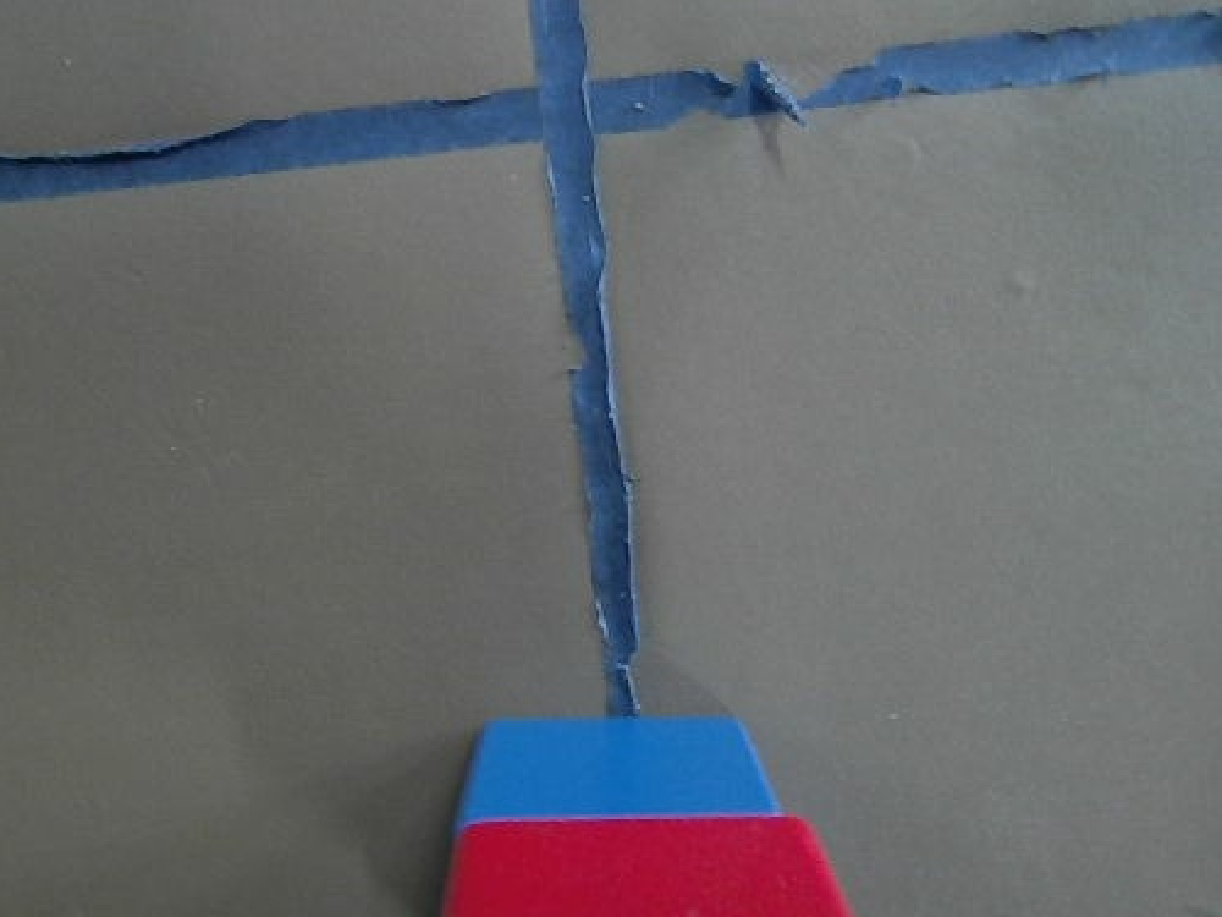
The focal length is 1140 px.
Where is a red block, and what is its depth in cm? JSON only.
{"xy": [722, 903], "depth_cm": 14.7}
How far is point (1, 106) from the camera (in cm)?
21.1
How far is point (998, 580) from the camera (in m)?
0.215
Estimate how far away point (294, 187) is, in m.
0.212
